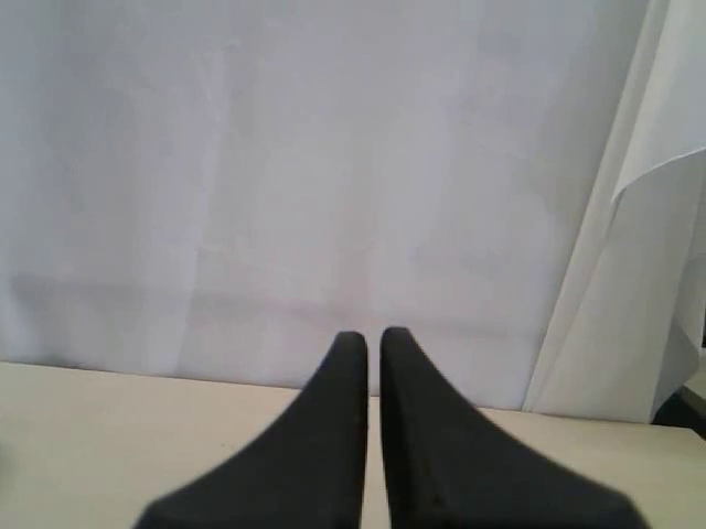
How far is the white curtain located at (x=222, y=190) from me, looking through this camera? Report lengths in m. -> 0.675 m
